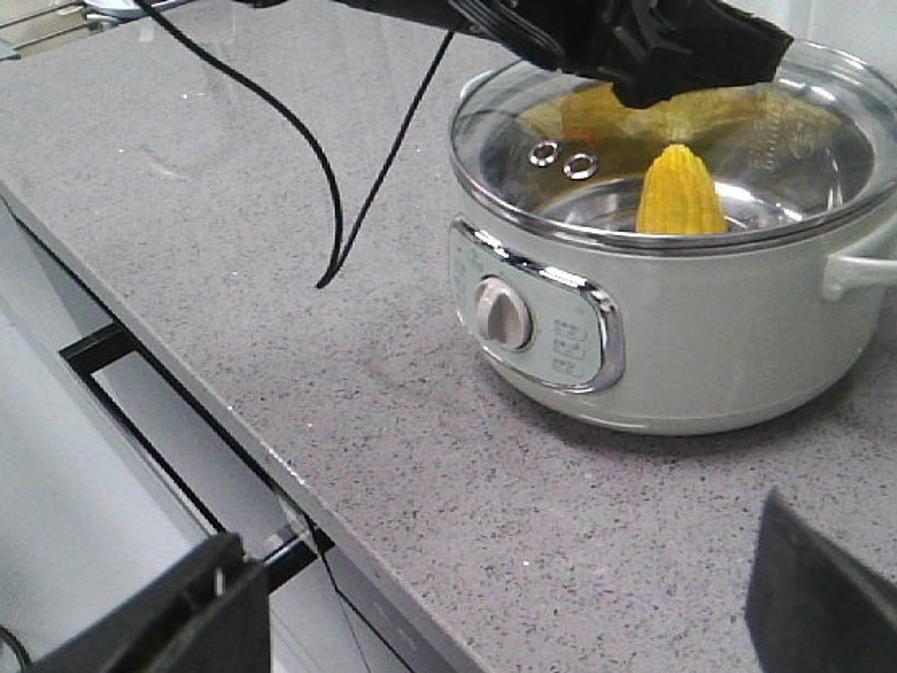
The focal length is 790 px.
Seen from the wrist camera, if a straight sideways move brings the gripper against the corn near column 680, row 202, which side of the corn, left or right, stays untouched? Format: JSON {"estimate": "right"}
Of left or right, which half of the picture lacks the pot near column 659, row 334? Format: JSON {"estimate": "left"}
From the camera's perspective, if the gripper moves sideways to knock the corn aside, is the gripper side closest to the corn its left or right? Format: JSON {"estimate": "right"}
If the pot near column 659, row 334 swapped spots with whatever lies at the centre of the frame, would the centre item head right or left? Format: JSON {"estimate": "right"}
